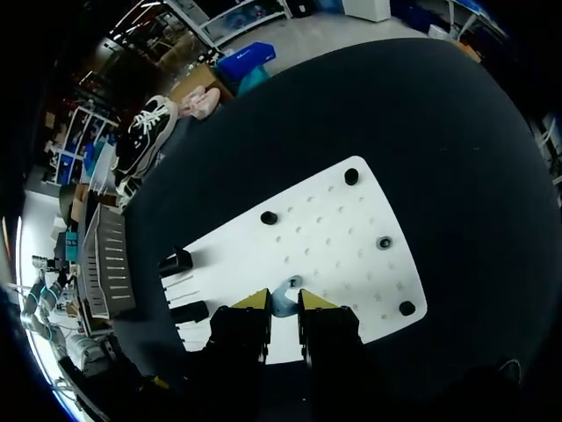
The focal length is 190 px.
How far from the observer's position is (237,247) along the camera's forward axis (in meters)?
0.180

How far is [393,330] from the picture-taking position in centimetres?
12.0

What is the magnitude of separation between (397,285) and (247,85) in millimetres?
1129

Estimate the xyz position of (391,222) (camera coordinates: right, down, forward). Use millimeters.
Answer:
(87, 2, 135)

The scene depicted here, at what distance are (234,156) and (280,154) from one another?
0.061 metres

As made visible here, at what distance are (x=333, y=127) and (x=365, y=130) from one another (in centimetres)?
3.4

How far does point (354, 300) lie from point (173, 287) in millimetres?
226

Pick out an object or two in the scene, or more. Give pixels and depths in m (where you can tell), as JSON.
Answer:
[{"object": "board", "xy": [334, 237], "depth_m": 0.150}, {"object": "grey basket", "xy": [104, 259]}]

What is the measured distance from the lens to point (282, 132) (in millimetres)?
190

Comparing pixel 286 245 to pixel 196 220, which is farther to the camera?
pixel 196 220

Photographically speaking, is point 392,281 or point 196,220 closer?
point 392,281

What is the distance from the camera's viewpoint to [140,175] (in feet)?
1.630

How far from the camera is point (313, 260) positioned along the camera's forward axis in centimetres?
15.3

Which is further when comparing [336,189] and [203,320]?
[203,320]

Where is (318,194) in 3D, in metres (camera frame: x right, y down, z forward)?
(0.029, -0.023, 0.159)

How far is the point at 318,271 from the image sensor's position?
150 mm

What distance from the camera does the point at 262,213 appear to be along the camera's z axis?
0.160 meters

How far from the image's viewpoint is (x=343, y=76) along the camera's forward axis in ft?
0.570
